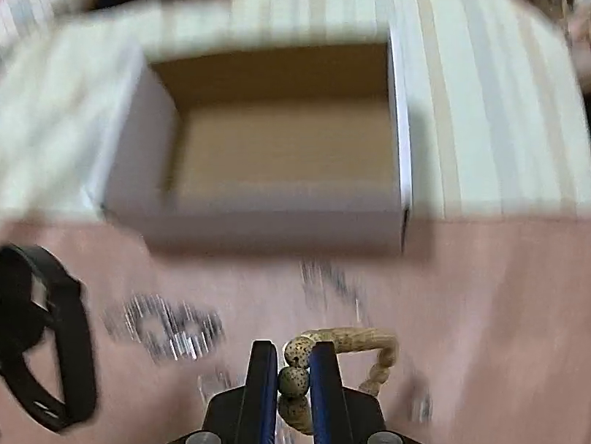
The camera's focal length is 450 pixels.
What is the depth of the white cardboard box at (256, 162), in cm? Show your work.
Physical size: about 14.3 cm
Opposite edges: (255, 46), (257, 251)
Size in the image = sqrt((257 - 255)^2 + (251 - 46)^2) = 205 px
Depth = focal length * physical size / size in the image = 450 * 14.3 / 205 = 31.4 cm
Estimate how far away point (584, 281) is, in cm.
24.9
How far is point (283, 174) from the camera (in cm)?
31.4
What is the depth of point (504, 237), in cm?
27.0
